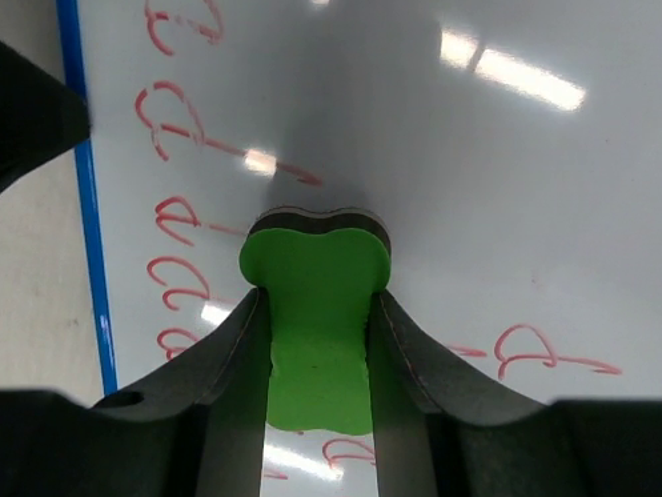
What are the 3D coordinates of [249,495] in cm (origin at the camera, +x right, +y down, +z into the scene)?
(-1.6, 4.7, 9.8)

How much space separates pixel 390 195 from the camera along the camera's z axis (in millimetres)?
157

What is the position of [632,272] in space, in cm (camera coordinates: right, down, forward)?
(9.6, 0.8, 16.5)

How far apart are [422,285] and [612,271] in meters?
0.060

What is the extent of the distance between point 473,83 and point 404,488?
10.6cm

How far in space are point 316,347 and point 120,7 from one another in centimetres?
10.8

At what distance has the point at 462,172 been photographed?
5.99 inches

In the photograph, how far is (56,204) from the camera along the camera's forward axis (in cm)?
16.5

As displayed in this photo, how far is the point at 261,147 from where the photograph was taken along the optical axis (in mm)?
152

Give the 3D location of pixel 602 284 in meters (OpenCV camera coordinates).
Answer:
(0.088, 0.012, 0.168)

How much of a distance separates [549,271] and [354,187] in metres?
0.069

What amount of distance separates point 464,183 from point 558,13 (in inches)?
1.97

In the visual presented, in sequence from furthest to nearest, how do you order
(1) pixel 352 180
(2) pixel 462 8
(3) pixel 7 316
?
(3) pixel 7 316 > (1) pixel 352 180 > (2) pixel 462 8

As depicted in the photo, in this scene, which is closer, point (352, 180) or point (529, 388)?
point (352, 180)

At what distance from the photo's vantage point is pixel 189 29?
0.138m

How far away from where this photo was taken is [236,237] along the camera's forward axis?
167 mm

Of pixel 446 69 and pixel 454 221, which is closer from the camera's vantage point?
pixel 446 69

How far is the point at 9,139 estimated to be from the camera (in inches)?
4.81

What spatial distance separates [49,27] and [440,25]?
108 millimetres

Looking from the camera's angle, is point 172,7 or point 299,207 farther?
point 299,207

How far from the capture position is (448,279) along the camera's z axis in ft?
0.559

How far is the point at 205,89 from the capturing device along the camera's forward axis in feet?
0.475

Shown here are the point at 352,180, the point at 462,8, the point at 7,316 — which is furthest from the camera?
the point at 7,316
